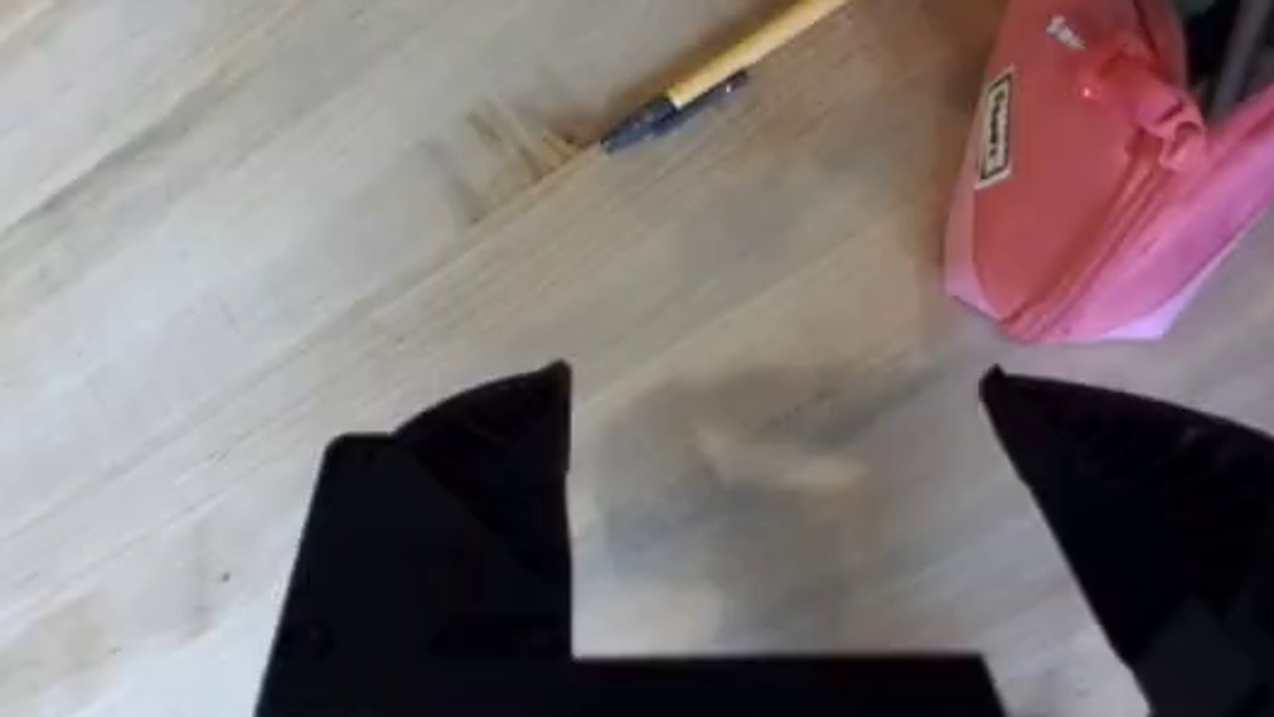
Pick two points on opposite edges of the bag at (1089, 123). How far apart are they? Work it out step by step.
Physical span ≈ 9.5 cm
Edges: (993, 54), (1242, 234)
Apparent span = √((1242 - 993)² + (234 - 54)²) = 307 px
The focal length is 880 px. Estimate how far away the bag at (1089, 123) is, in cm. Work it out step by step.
Depth = focal length · physical span / apparent span = 880 · 9.5 / 307 = 27.2 cm
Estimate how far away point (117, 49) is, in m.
0.438
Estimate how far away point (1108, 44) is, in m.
0.253
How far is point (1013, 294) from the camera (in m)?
0.293
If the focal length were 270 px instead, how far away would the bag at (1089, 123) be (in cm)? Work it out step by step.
Depth = focal length · physical span / apparent span = 270 · 9.5 / 307 = 8.4 cm
